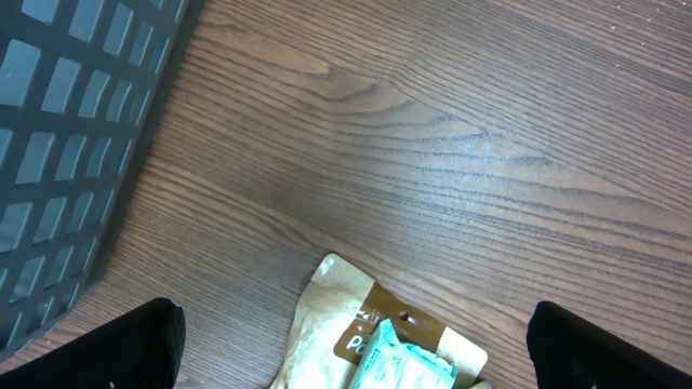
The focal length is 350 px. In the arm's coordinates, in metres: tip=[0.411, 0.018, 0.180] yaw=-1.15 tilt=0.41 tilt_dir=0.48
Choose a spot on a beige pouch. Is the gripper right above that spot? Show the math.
Beige pouch: pixel (347, 303)
Where the gripper would land: (352, 227)
Gap right in the picture ≈ -0.003 m
Gap up in the picture ≈ -0.057 m
Picture right, in the arm's axes = (cos(yaw), sin(yaw)) = (cos(-1.15), sin(-1.15)) = (0.408, -0.913)
Picture up, in the arm's axes = (-sin(yaw), cos(yaw)) = (0.913, 0.408)
Move = gap right × picture right + gap up × picture up = -0.003 × (0.408, -0.913) + (-0.057) × (0.913, 0.408) = (-0.053, -0.021) m
Goal = tip + move = (0.411, 0.018) + (-0.053, -0.021) = (0.358, -0.003) m
Distance to move = √((-0.053)² + (-0.021)²) = 0.057 m
Lined up (within 0.02 m)? 0.057 ≥ 0.02, so no
